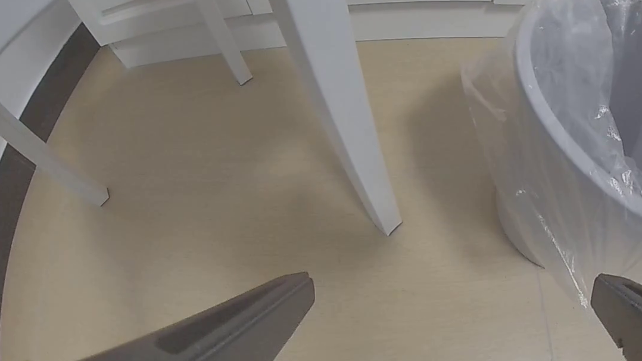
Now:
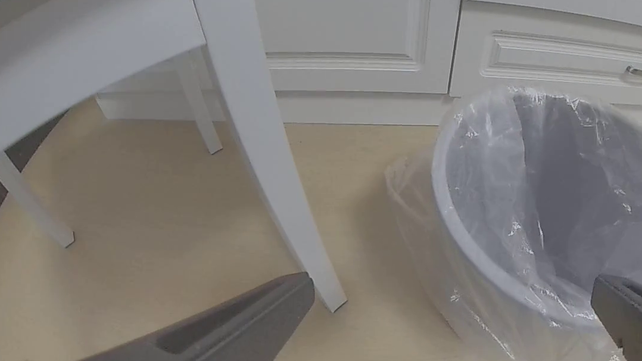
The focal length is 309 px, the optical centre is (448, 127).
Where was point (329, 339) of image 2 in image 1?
[385, 263]
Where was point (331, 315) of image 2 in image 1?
[386, 238]
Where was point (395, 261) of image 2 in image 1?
[448, 178]
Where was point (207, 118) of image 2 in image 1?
[234, 46]
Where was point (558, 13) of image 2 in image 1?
out of view
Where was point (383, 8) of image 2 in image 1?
out of view
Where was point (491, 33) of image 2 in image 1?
out of view
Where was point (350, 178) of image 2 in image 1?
[393, 95]
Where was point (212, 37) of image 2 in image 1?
out of view
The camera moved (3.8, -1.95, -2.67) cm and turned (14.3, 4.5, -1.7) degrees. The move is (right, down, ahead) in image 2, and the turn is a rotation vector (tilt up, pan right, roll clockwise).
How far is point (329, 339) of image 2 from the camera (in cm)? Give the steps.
Match in image 1: (385, 263)
Lens distortion: too large to triangulate
Depth ≈ 30.5 cm
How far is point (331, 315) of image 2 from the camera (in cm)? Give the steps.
Match in image 1: (386, 238)
Lens distortion: too large to triangulate
Depth ≈ 32.8 cm
